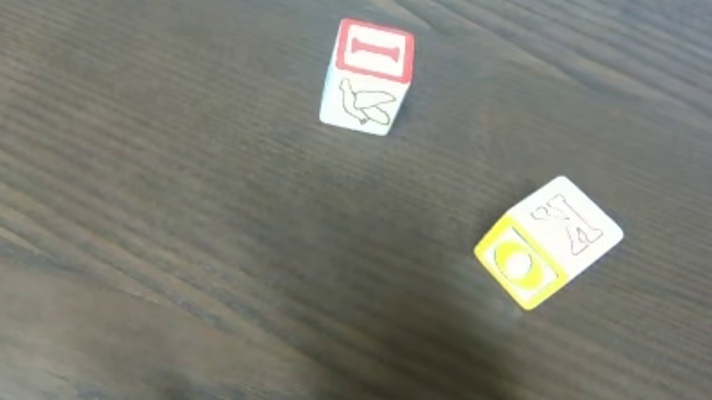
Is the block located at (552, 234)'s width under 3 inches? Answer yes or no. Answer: Yes.
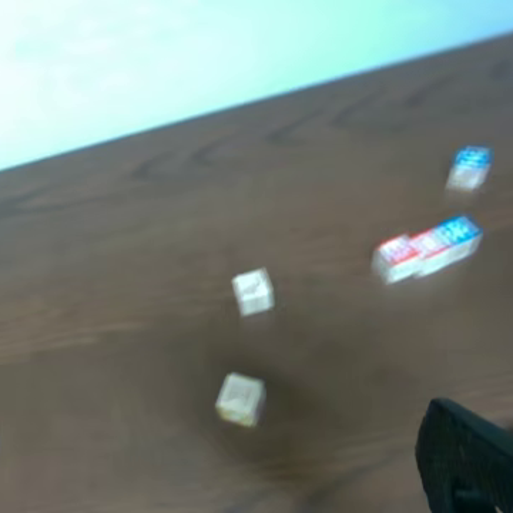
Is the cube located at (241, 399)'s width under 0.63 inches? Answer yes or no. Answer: No.
